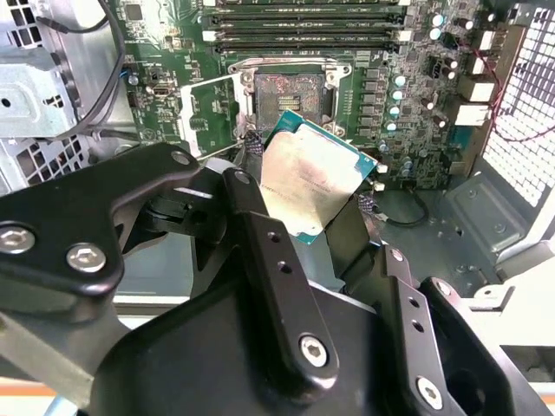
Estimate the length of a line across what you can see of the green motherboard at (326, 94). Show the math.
Actual span ≈ 28.4 cm
Edges: (127, 94), (456, 94)
Span in pixels = 456 − 127 = 329 px
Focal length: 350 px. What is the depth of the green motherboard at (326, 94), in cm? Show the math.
Depth = focal length × actual span ÷ span in pixels = 350 × 28.4 ÷ 329 = 30.2 cm
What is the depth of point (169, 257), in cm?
26.8
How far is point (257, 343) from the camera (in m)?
0.067
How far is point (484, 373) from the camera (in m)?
0.086
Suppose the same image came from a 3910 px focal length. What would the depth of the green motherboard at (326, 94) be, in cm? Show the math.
Depth = focal length × actual span ÷ span in pixels = 3910 × 28.4 ÷ 329 = 337.5 cm
